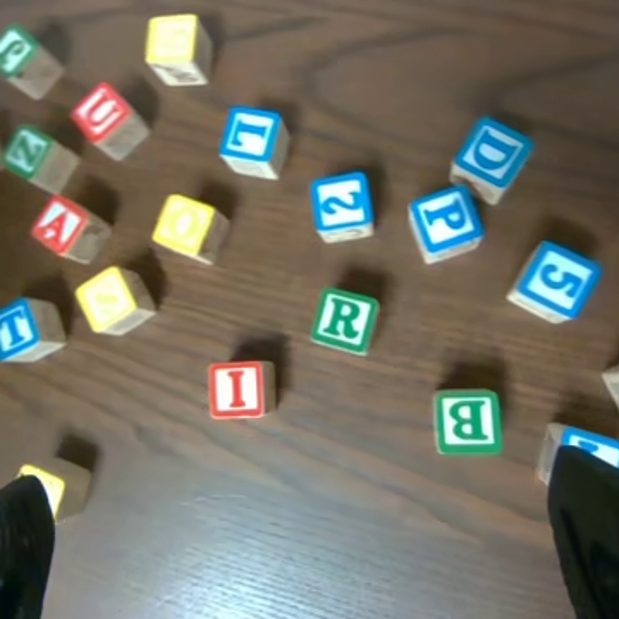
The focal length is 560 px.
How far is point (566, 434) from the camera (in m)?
0.265
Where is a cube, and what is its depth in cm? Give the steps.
Location: (487, 164)
Edge pixels: (473, 189), (510, 127)
Apparent size = sqrt((510 - 473)^2 + (189 - 127)^2) = 72 px
Actual size ≈ 3.6 cm
Depth = focal length * actual size / apparent size = 560 * 3.6 / 72 = 28.0 cm
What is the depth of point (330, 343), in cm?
29.4
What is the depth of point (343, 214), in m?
0.301
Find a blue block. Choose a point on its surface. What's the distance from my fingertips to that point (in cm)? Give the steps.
Where the fingertips would meet: at (280, 511), depth ≈ 9.5 cm
Blue block: at (14, 327), depth ≈ 33.7 cm
Ahead = object depth - fingertip depth = 33.7 - 9.5 = 24.2 cm
Right of the fingertips ≈ -16.1 cm
Down from the fingertips ≈ -2.2 cm
Straight-line distance = sqrt(ahead^2 + right^2 + down^2) = sqrt(24.2^2 + (-16.1)^2 + (-2.2)^2) = 29.1 cm
